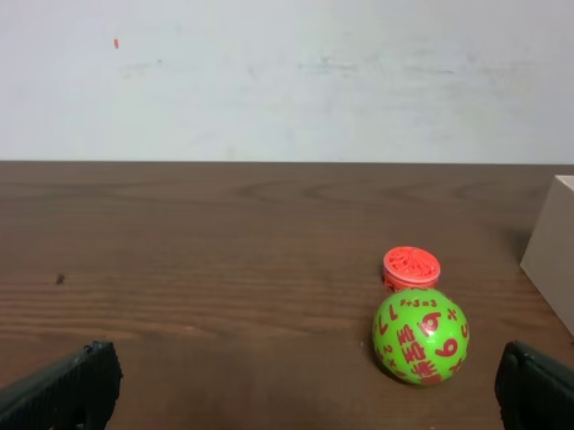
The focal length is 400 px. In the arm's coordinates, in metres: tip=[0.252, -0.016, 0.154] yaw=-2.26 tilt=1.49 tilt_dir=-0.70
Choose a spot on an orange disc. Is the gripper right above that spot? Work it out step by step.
Orange disc: at (412, 265)
Going straight down, the gripper lands: below the picture
Error right in the picture ≈ 0.109 m
Error up in the picture ≈ 0.230 m
Picture right, in the arm's axes = (cos(yaw), sin(yaw)) = (cos(-2.26), sin(-2.26)) = (-0.636, -0.772)
Picture up, in the arm's axes = (-sin(yaw), cos(yaw)) = (0.772, -0.636)
Move = error right × picture right + error up × picture up = 0.109 × (-0.636, -0.772) + 0.230 × (0.772, -0.636) = (0.108, -0.230) m
Target = tip + move = (0.252, -0.016) + (0.108, -0.230) = (0.360, -0.246) m
Distance to move = √(0.108² + (-0.230)²) = 0.254 m
Lined up (within 0.02 m)? 0.254 ≥ 0.02, so no
